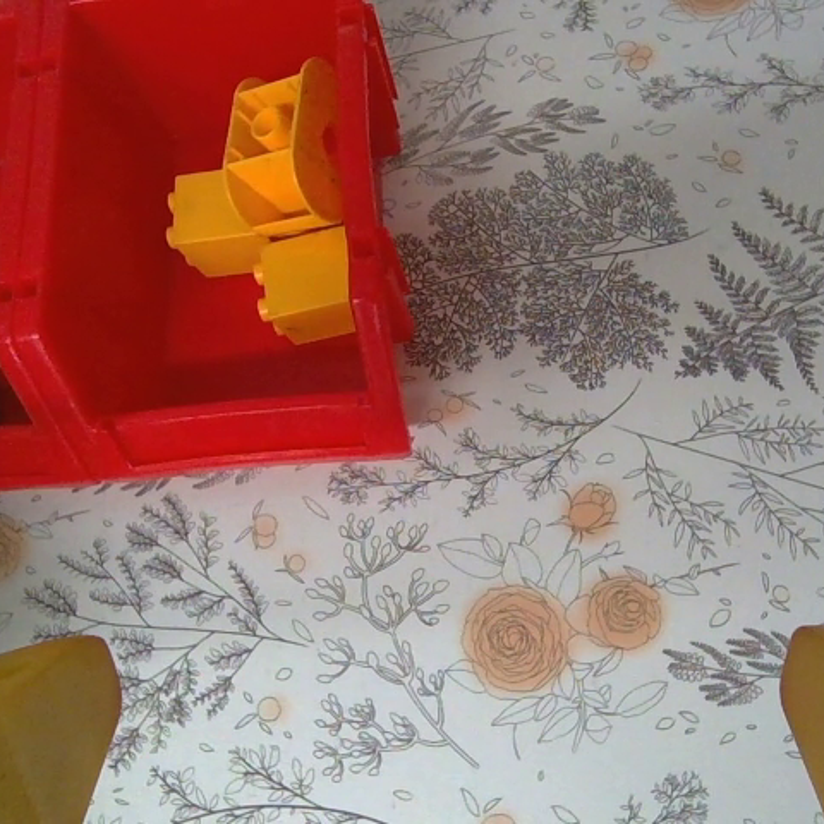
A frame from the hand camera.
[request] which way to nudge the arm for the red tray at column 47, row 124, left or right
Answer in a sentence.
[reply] Relative to the gripper, the red tray at column 47, row 124 is on the left.
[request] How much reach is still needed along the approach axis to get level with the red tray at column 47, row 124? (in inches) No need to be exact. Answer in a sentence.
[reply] The fingertips would come level with the red tray at column 47, row 124 after a forward move of 7 inches.
